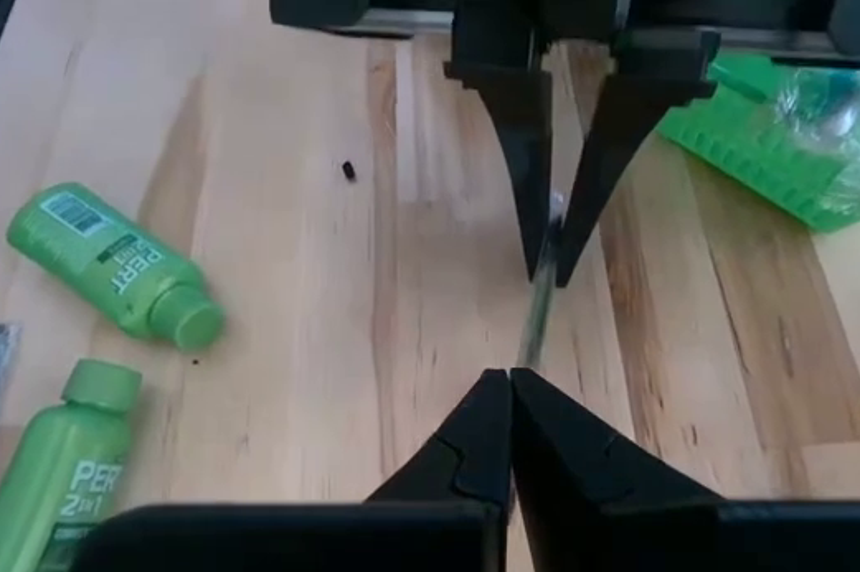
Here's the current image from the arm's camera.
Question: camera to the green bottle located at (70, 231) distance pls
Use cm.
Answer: 21.7 cm

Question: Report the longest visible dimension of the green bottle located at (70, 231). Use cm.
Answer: 9.8 cm

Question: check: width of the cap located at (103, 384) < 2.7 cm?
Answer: yes

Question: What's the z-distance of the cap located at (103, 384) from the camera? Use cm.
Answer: 19.1 cm

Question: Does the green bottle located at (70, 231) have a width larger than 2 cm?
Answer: yes

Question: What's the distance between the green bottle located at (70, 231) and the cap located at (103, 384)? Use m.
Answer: 0.071 m

